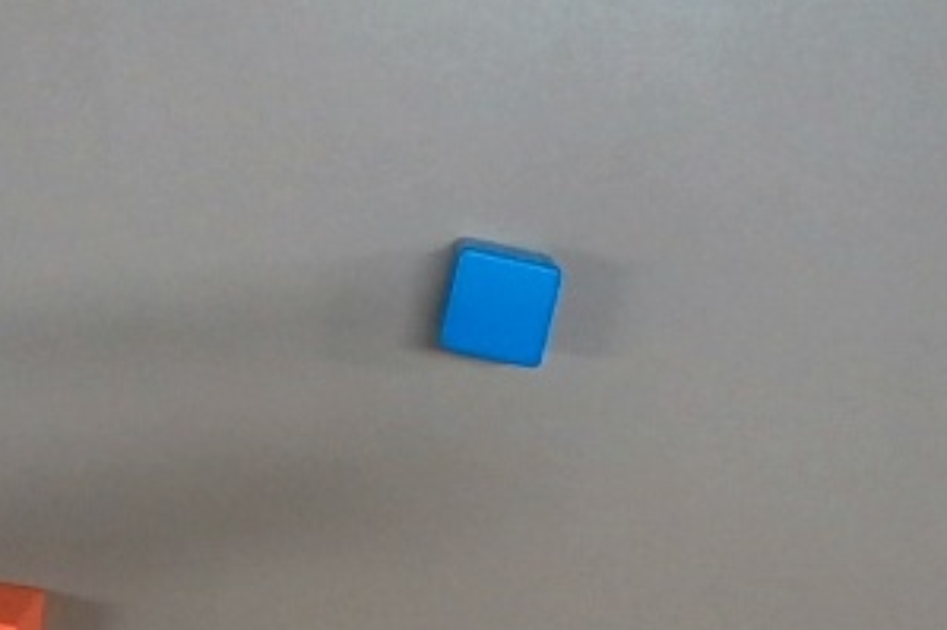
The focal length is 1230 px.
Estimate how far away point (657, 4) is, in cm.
60.1
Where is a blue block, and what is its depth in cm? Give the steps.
Location: (495, 318)
Edges: (490, 360), (512, 248)
Size in the image = sqrt((512 - 490)^2 + (360 - 248)^2) = 114 px
Real size: about 5.4 cm
Depth = focal length * real size / size in the image = 1230 * 5.4 / 114 = 58.3 cm
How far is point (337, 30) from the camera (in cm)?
60.2
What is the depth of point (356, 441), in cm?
64.2
